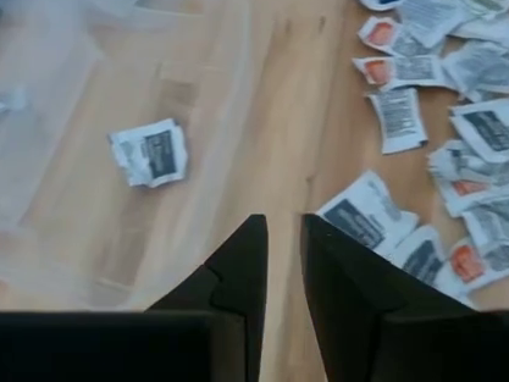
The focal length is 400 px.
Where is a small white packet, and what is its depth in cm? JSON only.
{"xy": [397, 103], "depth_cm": 27.2}
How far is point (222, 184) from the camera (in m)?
0.275
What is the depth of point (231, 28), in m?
0.327
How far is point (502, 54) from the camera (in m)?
0.271
